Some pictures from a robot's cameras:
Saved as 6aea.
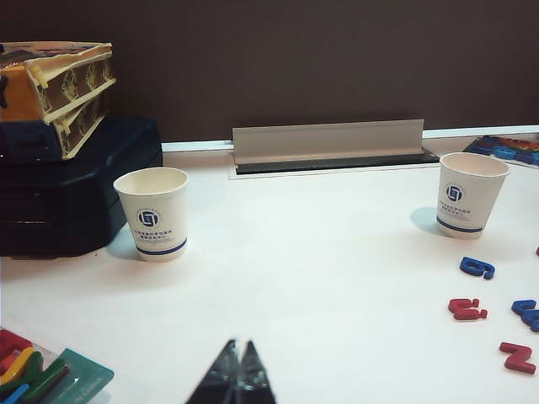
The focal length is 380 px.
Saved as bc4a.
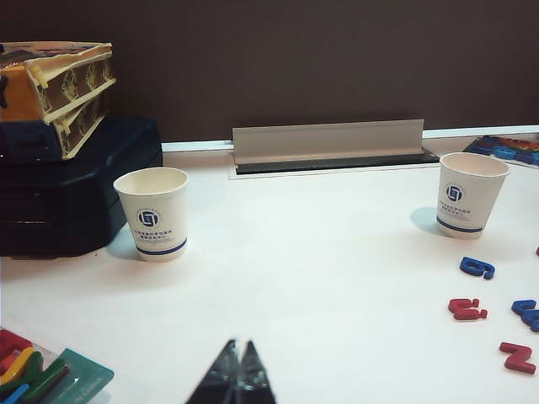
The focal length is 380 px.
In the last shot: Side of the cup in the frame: left.
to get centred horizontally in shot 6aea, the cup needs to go right.
